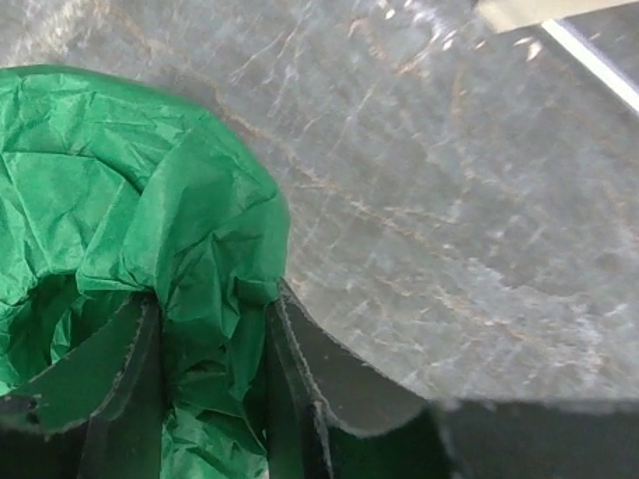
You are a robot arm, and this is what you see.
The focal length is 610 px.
Could you check which is nearer to the camera, the surface at (272,436) or the surface at (526,130)?
the surface at (272,436)
Going by depth from the camera, is the surface at (547,335) the nearer one relative to the surface at (45,140)?
no
The surface at (580,282) or the surface at (278,128): which one is nearer the camera?
the surface at (278,128)
Is it more than 40cm from the camera to the surface at (509,56)?
no
How distant is the surface at (547,335) from the surface at (272,436)?
around 26.0cm
